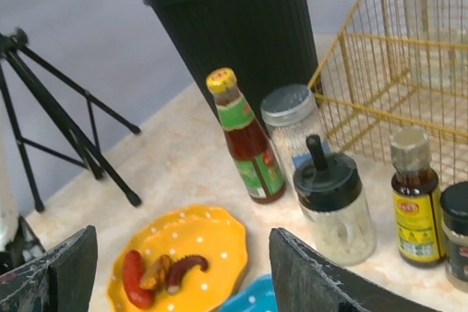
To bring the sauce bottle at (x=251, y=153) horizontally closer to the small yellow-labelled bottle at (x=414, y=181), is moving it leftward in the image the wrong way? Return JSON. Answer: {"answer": "yes"}
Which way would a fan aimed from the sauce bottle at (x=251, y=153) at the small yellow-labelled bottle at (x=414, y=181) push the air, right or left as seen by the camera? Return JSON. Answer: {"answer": "right"}
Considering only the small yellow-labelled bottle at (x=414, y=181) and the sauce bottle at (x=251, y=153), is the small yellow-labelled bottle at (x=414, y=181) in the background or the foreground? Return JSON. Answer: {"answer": "the foreground"}
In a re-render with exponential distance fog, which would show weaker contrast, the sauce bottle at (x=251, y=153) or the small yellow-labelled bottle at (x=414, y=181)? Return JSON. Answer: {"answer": "the sauce bottle"}
